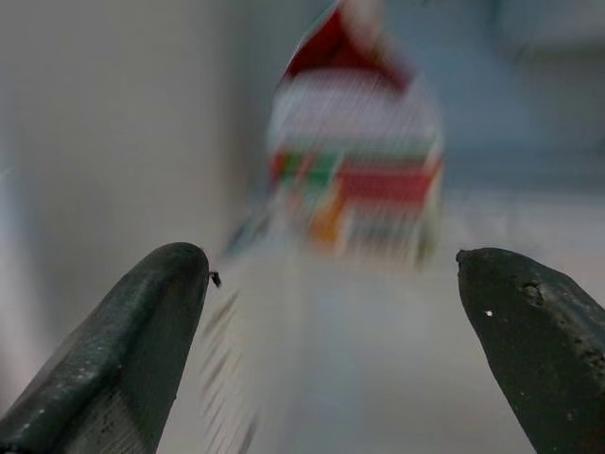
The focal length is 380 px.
The distance from the camera to the surface at column 503, row 255 is three inches.
The real-world distance between the surface at column 499, row 277 and the surface at column 568, row 379 is approximately one inch.
Straight-line distance, the surface at column 148, row 375 to the surface at column 504, row 338: three inches.
The distance between the lens and the surface at column 516, row 278 is three inches.
From where the picture was taken, the surface at column 148, row 375 is about three inches away.
Measured point to point, the surface at column 162, row 272 and the surface at column 516, row 278 are three inches apart.
